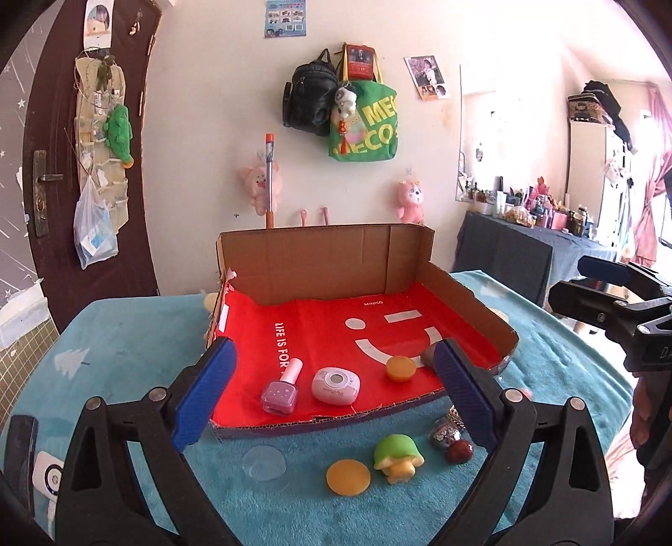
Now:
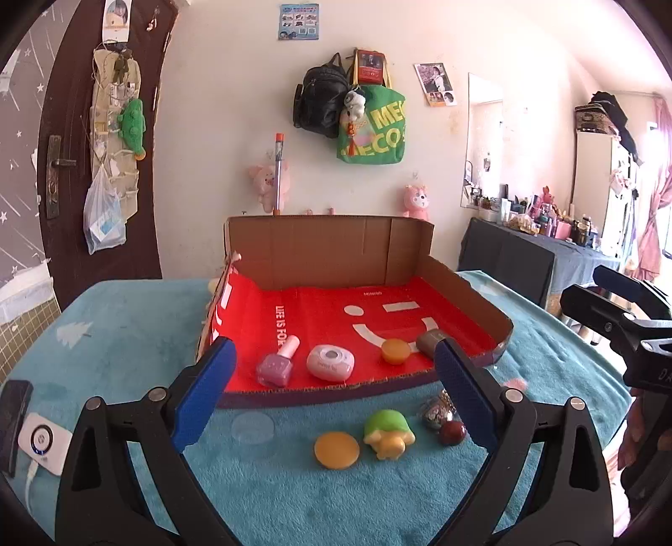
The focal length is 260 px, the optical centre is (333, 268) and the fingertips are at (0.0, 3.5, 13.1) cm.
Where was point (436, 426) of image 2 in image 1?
[444, 446]
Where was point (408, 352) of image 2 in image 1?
[414, 369]
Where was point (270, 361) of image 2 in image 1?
[274, 389]
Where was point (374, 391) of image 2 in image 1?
[381, 413]
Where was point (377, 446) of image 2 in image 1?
[388, 471]
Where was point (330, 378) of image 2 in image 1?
[337, 402]
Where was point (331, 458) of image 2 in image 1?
[343, 486]
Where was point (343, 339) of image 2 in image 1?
[347, 358]
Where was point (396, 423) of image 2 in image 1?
[406, 449]
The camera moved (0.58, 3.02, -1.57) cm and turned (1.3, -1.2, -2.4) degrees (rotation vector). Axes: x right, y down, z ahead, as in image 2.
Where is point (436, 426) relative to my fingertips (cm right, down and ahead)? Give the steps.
Same point in image 1: (444, 446)
Lens distortion: too large to triangulate
Depth ≈ 19.9 cm
Right of the camera ≈ 9.7 cm
Down from the camera ≈ 15.1 cm
Offset = (right, down, depth) − fingertips = (9.7, 15.1, 19.9) − (0.0, 3.5, 13.1) = (9.7, 11.6, 6.8) cm
Between the fingers? no
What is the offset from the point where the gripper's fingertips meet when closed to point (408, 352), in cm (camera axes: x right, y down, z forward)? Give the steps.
Same point in image 1: (414, 369)
Lens distortion: too large to triangulate
Depth ≈ 29.5 cm
Right of the camera ≈ 9.1 cm
Down from the camera ≈ 10.3 cm
Offset = (right, down, depth) − fingertips = (9.1, 10.3, 29.5) − (0.0, 3.5, 13.1) = (9.1, 6.8, 16.4) cm
Between the fingers? no
